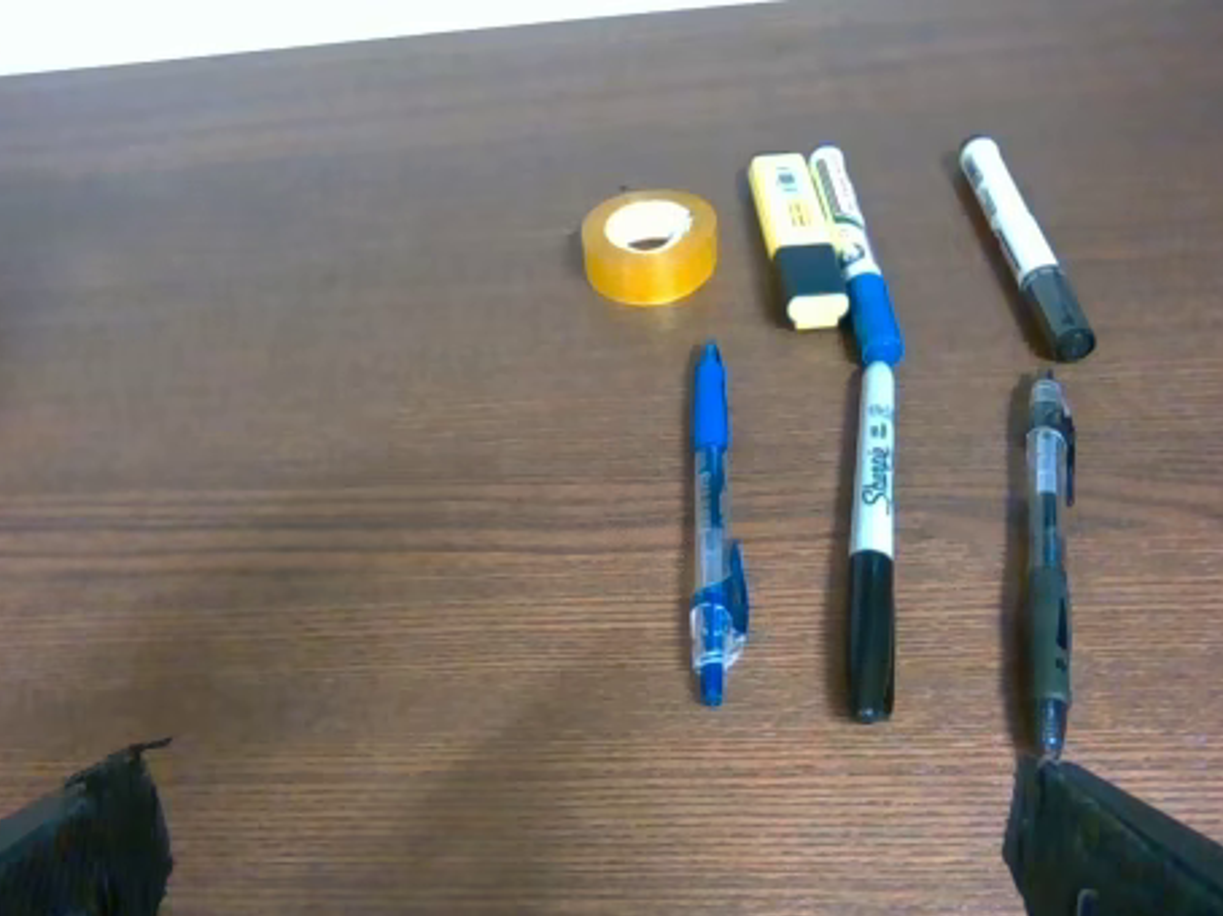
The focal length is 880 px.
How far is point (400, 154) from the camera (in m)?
0.45
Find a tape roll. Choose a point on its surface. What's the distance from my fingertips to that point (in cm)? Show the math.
Where the fingertips would meet: at (593, 802), depth: about 9.5 cm
Tape roll: at (647, 233), depth: about 35.5 cm
Forward = object depth - fingertip depth = 35.5 - 9.5 = 26.0 cm
Right of the fingertips: about 2.1 cm
Down from the fingertips: about -13.6 cm
Straight-line distance = sqrt(forward^2 + right^2 + down^2) = sqrt(26.0^2 + 2.1^2 + (-13.6)^2) = 29.4 cm
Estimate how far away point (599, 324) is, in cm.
34.5
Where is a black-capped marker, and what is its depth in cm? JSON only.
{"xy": [1043, 284], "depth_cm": 31.8}
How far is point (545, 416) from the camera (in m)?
0.31
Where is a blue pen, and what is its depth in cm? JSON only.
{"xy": [720, 577], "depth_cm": 25.2}
